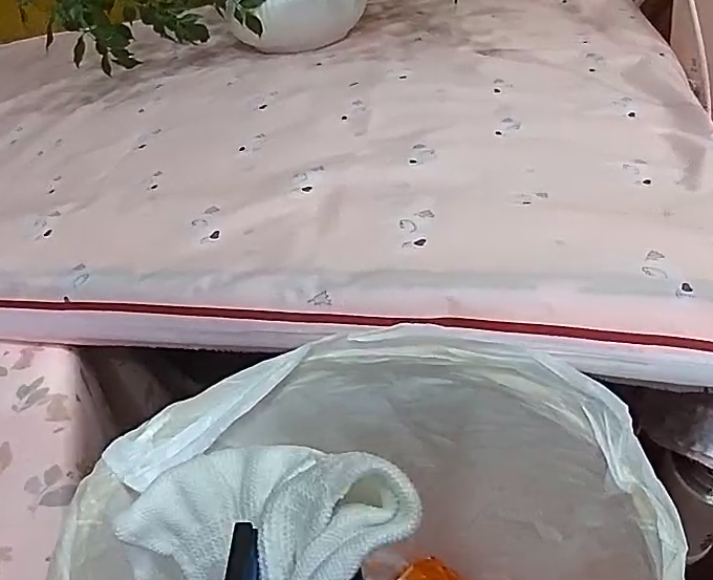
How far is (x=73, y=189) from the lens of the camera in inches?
18.16

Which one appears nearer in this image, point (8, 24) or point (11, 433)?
point (11, 433)

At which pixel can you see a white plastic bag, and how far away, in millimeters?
(564, 414), 265 millimeters

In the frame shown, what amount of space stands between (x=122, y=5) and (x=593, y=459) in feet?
1.906

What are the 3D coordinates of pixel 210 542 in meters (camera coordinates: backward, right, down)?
(-0.120, -0.029, 0.050)

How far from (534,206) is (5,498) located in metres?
0.325

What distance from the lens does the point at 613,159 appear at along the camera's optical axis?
0.410 m

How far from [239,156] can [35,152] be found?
23.5 cm

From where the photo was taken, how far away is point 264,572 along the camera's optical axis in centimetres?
10.3

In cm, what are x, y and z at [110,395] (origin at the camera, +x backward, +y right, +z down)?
(-39.1, -15.7, 6.5)

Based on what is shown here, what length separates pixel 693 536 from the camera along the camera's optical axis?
0.440m

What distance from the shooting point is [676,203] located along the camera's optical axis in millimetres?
360

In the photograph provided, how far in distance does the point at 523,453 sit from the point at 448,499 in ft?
0.232

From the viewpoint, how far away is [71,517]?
0.790ft

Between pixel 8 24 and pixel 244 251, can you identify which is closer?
pixel 244 251

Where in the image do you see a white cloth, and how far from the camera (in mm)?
[323,509], 114 mm

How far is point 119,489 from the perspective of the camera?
259 millimetres

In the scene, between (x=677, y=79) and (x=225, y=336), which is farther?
(x=677, y=79)

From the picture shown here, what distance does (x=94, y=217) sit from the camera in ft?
1.345
